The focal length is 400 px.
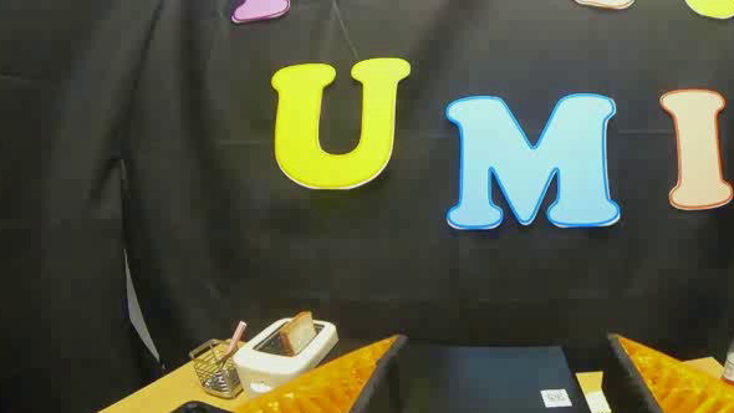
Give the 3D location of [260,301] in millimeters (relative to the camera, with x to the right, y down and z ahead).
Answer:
(-269, 252, 908)

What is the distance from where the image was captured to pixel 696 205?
61.1 cm

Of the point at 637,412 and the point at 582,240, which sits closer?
the point at 637,412

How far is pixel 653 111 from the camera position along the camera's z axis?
63.4cm

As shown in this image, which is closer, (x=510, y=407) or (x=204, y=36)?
(x=510, y=407)

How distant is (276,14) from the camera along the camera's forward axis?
0.88 metres

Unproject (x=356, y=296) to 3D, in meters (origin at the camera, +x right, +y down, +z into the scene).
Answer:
(-0.032, 0.216, 0.838)

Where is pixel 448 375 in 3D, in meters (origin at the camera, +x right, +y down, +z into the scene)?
(0.082, 0.241, 0.453)

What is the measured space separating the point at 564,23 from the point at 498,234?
534mm

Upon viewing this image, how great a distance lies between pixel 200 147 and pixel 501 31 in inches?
30.48

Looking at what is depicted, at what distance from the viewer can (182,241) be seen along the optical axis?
0.97m

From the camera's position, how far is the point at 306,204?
858 mm

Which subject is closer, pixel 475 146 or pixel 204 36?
pixel 475 146

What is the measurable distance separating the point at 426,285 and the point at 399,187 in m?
0.23

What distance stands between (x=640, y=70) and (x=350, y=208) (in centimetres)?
69.5

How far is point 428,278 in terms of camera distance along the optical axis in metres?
0.79

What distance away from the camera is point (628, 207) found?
663 millimetres

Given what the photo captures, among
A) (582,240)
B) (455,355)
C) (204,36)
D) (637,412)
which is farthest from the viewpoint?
(204,36)

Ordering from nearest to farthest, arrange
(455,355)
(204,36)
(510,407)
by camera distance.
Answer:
1. (510,407)
2. (455,355)
3. (204,36)

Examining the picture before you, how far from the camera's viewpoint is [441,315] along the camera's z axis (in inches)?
31.02

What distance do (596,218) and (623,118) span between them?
0.24 metres

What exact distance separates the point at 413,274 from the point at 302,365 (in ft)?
1.15

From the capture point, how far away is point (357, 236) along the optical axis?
0.83 metres
